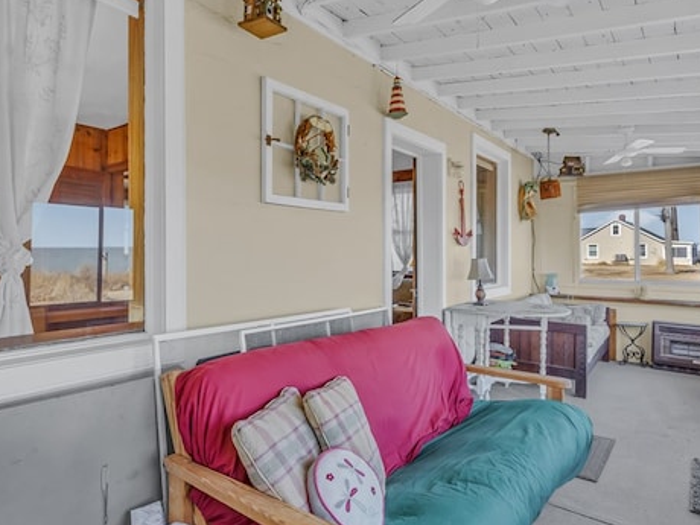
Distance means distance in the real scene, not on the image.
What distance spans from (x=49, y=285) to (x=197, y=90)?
3.11ft

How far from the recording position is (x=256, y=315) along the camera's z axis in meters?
2.24

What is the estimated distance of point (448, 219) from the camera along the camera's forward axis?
4.22m

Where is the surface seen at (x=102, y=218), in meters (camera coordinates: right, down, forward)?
(-1.00, -0.18, 1.89)

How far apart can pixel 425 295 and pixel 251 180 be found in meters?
2.36

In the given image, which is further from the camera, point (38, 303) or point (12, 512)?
point (38, 303)

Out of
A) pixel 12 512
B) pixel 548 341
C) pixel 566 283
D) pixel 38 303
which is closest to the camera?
pixel 12 512

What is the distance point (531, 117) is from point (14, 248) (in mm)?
4286

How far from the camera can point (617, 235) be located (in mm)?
6634

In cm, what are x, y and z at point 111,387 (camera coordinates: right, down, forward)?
(-82, 43, 161)

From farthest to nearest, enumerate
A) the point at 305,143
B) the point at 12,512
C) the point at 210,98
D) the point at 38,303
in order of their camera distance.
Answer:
the point at 305,143, the point at 210,98, the point at 38,303, the point at 12,512

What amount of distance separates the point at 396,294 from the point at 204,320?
3314 millimetres

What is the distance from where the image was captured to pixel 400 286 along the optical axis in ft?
16.8

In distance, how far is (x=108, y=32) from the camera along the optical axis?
5.94ft

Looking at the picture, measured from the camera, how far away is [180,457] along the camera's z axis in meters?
1.63

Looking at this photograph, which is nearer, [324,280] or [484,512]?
[484,512]

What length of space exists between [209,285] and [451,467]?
1210 millimetres

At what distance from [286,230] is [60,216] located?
3.40ft

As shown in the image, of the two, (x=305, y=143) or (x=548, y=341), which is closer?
(x=305, y=143)

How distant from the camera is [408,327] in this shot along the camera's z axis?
8.99 ft

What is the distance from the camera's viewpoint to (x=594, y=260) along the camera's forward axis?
6.75 metres

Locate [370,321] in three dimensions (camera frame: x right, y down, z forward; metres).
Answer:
(0.12, 0.36, 3.03)

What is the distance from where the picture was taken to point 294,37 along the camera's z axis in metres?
2.48
